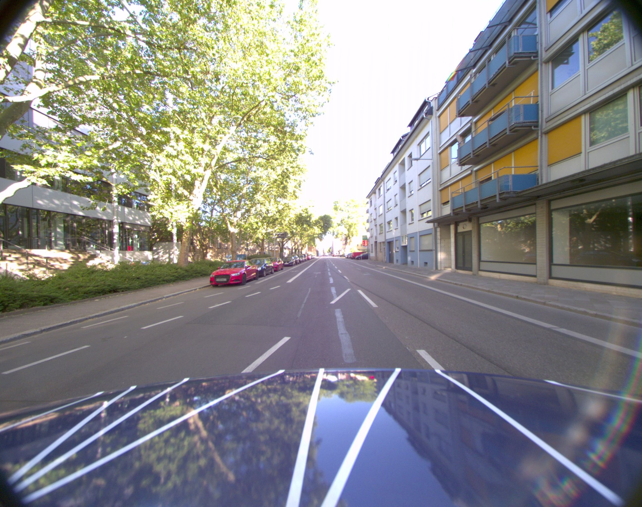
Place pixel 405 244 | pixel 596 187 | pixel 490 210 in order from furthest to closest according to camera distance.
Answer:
pixel 405 244 → pixel 490 210 → pixel 596 187

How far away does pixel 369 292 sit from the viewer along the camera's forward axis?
30.8 ft

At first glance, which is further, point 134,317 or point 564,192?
point 564,192

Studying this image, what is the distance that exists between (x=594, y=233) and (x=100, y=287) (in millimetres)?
24470

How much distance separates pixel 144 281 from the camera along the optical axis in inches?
431

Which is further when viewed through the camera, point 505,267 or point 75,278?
point 505,267

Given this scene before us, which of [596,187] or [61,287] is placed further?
[61,287]

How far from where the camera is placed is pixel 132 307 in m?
7.97

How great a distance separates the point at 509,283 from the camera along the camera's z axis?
1038 cm

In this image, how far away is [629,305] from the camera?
6.12m

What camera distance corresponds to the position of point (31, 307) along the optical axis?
265 inches

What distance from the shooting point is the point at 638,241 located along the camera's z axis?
14.6 metres

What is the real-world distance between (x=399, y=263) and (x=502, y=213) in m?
16.1

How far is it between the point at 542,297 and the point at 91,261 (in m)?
24.6

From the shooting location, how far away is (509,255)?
12.8 meters

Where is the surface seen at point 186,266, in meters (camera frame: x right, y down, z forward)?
(-9.02, 0.73, 14.94)

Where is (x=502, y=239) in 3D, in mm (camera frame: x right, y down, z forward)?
(10213, -962, 12765)

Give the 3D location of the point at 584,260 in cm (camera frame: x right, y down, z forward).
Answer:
(1483, 24, 1273)

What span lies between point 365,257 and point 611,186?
4742cm

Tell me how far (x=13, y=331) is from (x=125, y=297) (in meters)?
4.40

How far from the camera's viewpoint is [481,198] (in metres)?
10.4

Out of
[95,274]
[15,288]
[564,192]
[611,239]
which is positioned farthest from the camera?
[611,239]

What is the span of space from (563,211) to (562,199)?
447 millimetres
